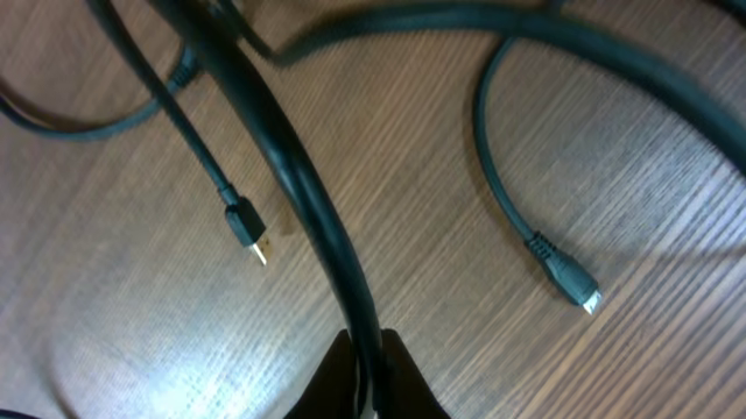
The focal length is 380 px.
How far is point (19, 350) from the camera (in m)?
0.22
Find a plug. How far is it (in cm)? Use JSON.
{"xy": [571, 278], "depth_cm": 17.8}
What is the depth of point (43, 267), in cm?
21.3
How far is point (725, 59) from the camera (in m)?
0.17
